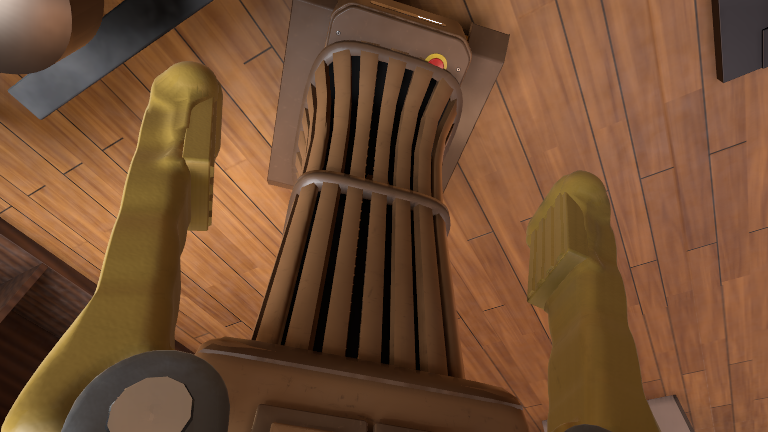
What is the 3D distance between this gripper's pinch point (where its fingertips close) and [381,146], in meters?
0.627

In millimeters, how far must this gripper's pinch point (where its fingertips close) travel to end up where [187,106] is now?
59

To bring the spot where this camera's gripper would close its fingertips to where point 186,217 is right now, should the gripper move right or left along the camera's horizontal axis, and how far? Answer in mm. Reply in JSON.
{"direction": "left", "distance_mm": 45}

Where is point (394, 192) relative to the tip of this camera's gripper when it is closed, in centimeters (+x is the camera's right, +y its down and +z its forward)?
(1.4, -1.8, 52.6)

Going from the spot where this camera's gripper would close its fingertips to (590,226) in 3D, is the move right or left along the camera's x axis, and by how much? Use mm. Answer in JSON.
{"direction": "right", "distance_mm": 53}

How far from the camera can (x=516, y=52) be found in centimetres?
104.6

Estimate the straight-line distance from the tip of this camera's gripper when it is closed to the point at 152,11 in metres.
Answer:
0.265

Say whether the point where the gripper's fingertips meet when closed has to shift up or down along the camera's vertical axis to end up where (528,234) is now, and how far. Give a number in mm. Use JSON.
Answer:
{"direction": "down", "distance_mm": 24}

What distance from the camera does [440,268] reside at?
1.936 feet

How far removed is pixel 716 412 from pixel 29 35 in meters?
2.850

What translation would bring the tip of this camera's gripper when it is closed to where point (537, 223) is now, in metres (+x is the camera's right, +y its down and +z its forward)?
(0.047, 0.020, 0.004)

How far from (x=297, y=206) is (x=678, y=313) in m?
1.674

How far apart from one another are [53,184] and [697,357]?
2518mm

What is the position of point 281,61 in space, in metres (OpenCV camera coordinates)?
(-0.256, -0.386, 1.078)

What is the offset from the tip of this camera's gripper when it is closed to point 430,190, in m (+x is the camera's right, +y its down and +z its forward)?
(0.074, -0.024, 0.575)

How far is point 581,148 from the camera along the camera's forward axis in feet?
3.967

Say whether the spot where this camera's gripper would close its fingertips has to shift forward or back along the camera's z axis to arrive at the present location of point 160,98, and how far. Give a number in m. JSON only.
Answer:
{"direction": "back", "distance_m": 0.030}

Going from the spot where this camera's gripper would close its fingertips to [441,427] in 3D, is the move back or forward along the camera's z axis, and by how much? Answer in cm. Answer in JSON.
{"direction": "forward", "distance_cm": 25.3}

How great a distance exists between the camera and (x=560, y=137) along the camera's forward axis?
1.189 m

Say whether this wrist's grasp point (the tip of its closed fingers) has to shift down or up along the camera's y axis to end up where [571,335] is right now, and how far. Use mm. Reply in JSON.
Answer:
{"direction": "down", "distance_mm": 44}
